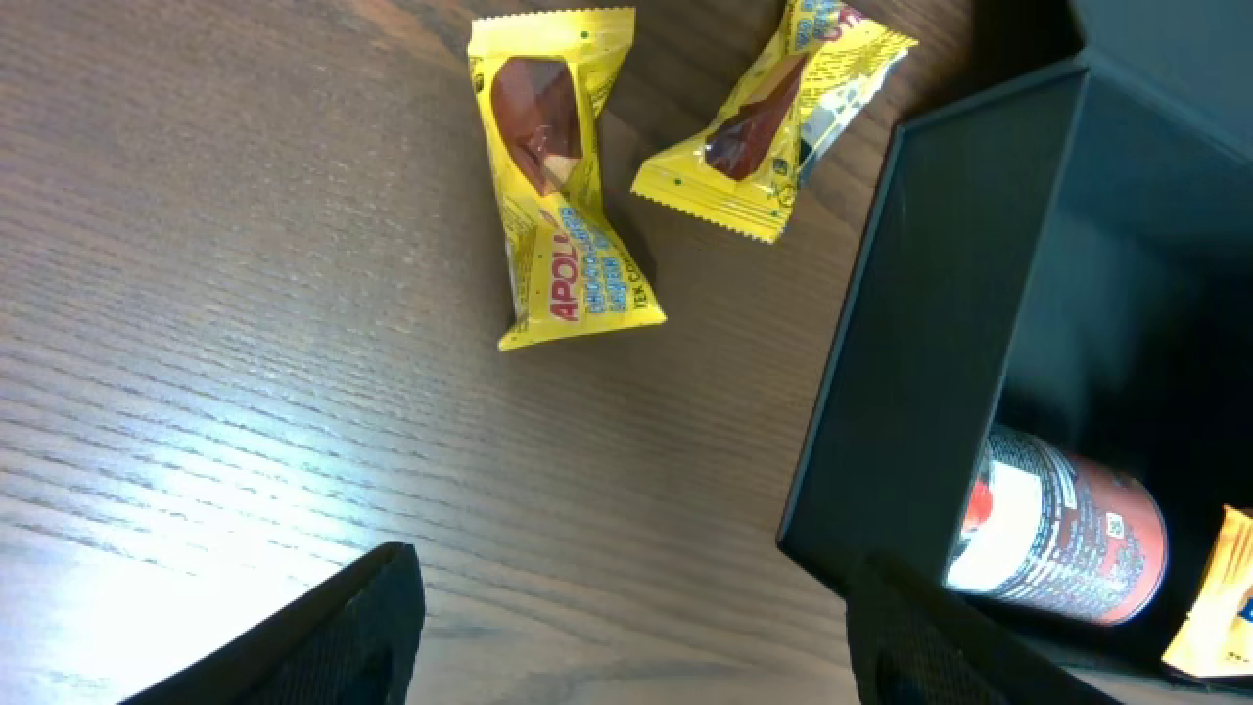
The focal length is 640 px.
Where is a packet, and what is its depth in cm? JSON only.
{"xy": [545, 57], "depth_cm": 19.5}
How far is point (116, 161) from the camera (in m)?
0.18
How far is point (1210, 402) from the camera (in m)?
0.30
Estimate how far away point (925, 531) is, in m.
0.20
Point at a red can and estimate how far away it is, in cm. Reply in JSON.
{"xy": [1060, 551], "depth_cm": 21.1}
